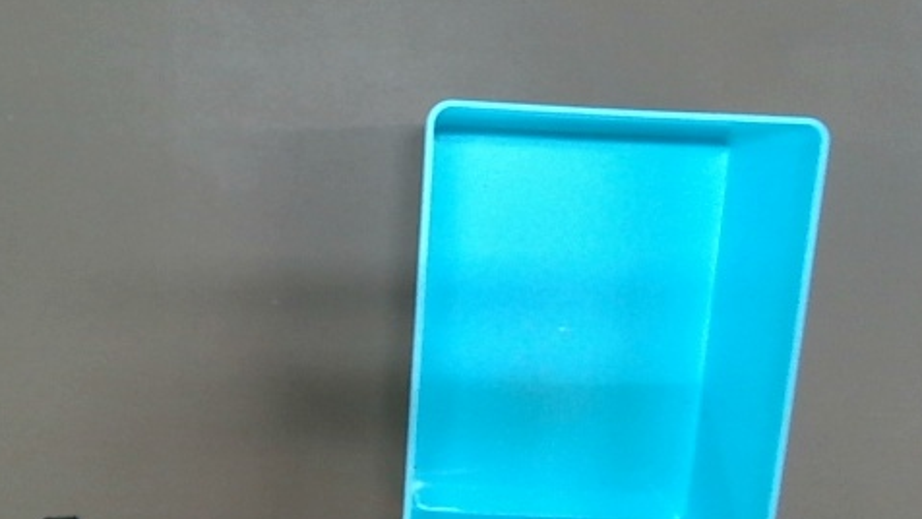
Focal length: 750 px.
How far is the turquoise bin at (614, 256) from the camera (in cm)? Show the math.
True span ≈ 25.3 cm
Edges: (415, 344), (796, 367)
Span in the image = √((796 - 415)² + (367 - 344)²) = 382 px
Depth = focal length × true span / span in the image = 750 × 25.3 / 382 = 49.7 cm
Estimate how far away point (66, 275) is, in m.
0.559
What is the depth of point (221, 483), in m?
0.581
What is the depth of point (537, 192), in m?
0.545
